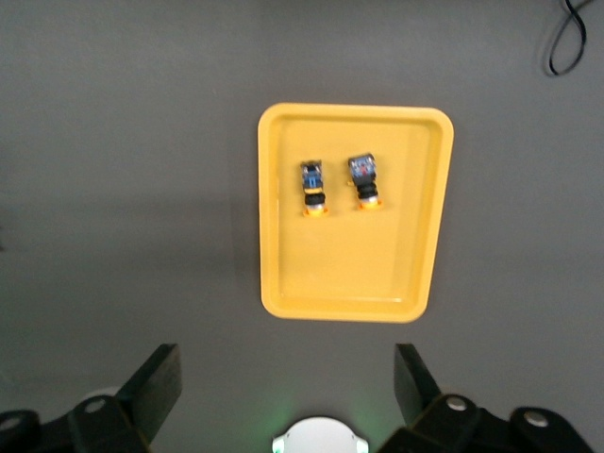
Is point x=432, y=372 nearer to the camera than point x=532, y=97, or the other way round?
Point x=532, y=97
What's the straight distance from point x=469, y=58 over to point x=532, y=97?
10.6 centimeters
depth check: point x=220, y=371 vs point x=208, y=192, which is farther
Point x=220, y=371
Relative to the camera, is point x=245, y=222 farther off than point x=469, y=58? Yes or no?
Yes
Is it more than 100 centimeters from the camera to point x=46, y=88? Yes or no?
No
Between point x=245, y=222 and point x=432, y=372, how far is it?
43.4 centimeters
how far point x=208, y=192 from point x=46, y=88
26.9 centimeters
